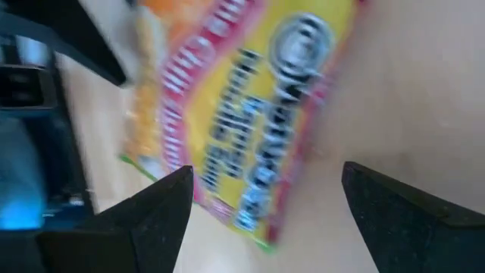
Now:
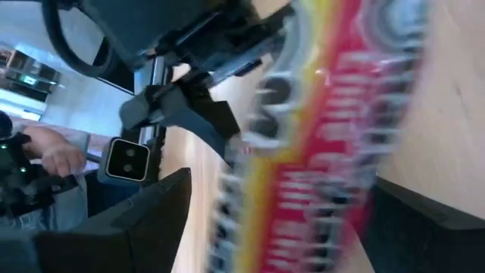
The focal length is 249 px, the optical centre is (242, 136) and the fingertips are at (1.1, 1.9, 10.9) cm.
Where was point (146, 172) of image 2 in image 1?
[45, 96]
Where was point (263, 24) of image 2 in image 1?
out of view
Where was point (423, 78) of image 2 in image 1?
out of view
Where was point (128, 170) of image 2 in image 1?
[23, 98]
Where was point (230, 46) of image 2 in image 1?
out of view
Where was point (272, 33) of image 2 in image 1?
out of view
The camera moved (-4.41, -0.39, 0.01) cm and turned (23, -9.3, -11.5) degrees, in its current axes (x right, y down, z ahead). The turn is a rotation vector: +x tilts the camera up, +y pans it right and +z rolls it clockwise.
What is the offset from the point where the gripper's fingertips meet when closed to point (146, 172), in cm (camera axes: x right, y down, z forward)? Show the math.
Match in image 1: (45, 96)
Lens distortion: small
With the camera's turn undone = (45, 96) rotated by (-23, 9.3, 11.5) degrees = (106, 165)
Disparity in x = 106 - 146 = -40 px
Pixels from centre = 106 - 242 = -136 px
Depth = (focal length × move right - pixels from centre × move ahead) / disparity = (249 × (-4.41) - (-136) × 0.01) / (-40) = (-1098.09 - (-1.36)) / (-40) = -1096.73 / (-40) = 27.4 cm
Right of the camera = (x - centre x) × depth / focal length = (146 - 242) × 27.4 / 249 = -10.6 cm
Down from the camera = (y - centre y) × depth / focal length = (172 - 136) × 27.4 / 249 = 4.0 cm
Offset = (right, down, depth) - fingertips = (-10.6, 4.0, 27.4) - (1.1, 1.9, 10.9) = (-11.7, 2.1, 16.5) cm
Between the fingers? no
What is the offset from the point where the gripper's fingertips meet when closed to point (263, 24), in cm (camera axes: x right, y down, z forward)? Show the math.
Match in image 1: out of view, so can't triangulate
Estimated depth ≈ 14.4 cm
Right of the camera = (x - centre x) × depth / focal length = (263 - 242) × 14.4 / 249 = 1.2 cm
Down from the camera = (y - centre y) × depth / focal length = (24 - 136) × 14.4 / 249 = -6.5 cm
Offset = (right, down, depth) - fingertips = (1.2, -6.5, 14.4) - (1.1, 1.9, 10.9) = (0.1, -8.4, 3.5) cm
Between the fingers? no
